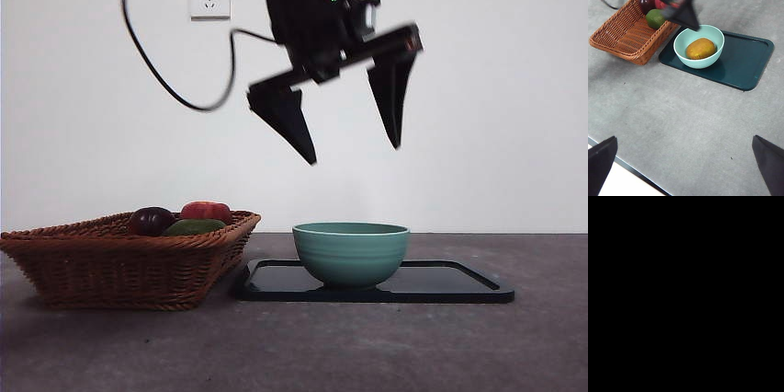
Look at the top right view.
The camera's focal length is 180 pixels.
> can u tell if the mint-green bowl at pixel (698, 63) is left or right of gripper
right
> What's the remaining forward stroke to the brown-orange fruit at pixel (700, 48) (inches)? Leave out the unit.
13.8
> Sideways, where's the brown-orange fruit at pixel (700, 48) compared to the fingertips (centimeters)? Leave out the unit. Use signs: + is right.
3.9
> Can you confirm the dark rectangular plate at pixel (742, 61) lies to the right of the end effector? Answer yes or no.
yes
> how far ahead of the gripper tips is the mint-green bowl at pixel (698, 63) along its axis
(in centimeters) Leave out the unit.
31.8
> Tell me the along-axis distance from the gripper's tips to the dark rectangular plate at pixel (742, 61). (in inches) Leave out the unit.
13.7
